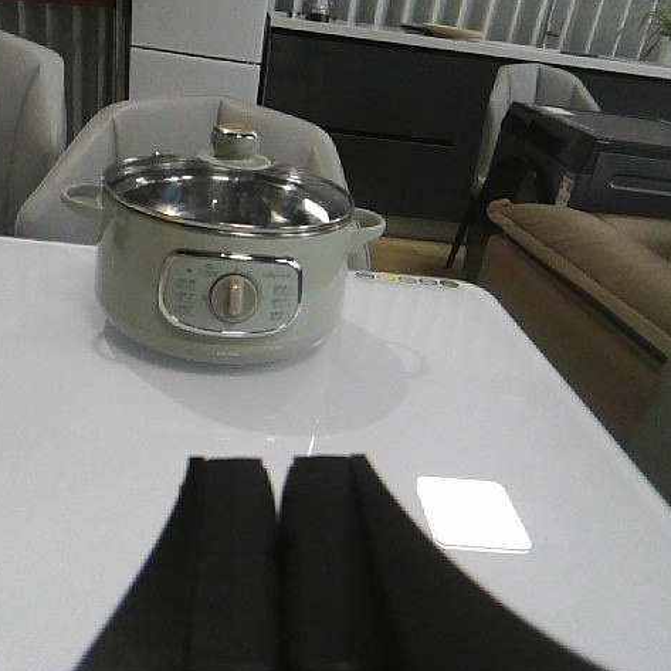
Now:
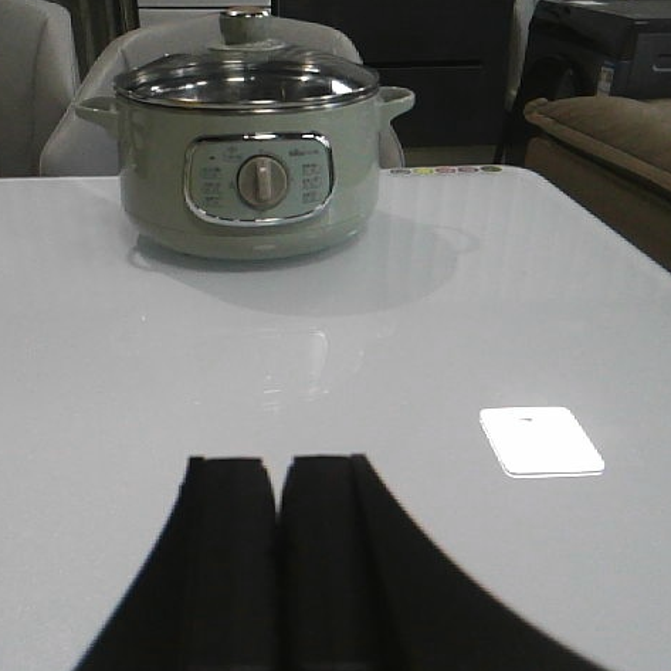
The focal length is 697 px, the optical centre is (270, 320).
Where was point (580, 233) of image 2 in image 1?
[524, 367]
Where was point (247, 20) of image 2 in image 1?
[238, 140]
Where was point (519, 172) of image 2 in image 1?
[474, 290]
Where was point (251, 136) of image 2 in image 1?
[228, 256]
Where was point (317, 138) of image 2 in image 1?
[289, 263]
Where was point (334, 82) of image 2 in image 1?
[312, 204]
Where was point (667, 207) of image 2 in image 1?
[608, 327]
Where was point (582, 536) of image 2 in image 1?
out of view
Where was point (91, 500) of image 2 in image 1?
[30, 629]
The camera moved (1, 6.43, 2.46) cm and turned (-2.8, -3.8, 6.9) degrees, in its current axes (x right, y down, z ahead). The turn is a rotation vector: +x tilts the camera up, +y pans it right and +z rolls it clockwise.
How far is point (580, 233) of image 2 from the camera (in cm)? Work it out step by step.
Same point in image 1: (524, 367)
Lens distortion: small
Without the rotation = (524, 367) rotated by (2.8, 3.8, -6.9) degrees = (579, 299)
Disparity in y = 299 − 233 = 66 px
Pixels from centre = 299 − 320 = -21 px
Depth = (focal length × move down − pixels from centre × move ahead) / disparity = (697 × 6.43 − (-21) × 2.46) / 66 = (4481.71 − (-51.66)) / 66 = 4533.37 / 66 = 68.7 cm
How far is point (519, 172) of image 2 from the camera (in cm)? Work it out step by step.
Same point in image 1: (474, 290)
Lens distortion: small
Without the rotation = (474, 290) rotated by (2.8, 3.8, -6.9) degrees = (519, 227)
Disparity in y = 227 − 172 = 55 px
Pixels from centre = 227 − 320 = -93 px
Depth = (focal length × move down − pixels from centre × move ahead) / disparity = (697 × 6.43 − (-93) × 2.46) / 55 = (4481.71 − (-228.78)) / 55 = 4710.49 / 55 = 85.6 cm
